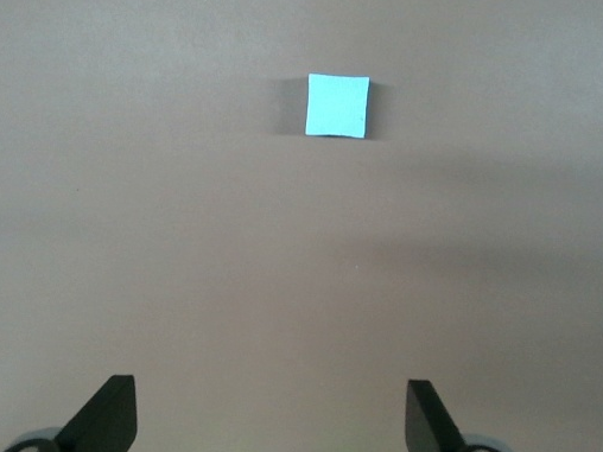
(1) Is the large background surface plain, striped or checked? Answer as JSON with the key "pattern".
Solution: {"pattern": "plain"}
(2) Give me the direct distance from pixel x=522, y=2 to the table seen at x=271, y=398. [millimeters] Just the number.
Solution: 557
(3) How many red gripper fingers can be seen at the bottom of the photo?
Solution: The gripper fingers are black, not red, and two of them can be seen.
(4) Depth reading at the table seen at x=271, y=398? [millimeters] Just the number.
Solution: 620
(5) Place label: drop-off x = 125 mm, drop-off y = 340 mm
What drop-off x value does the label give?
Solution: 125 mm
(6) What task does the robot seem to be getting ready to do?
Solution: Picking up a small object
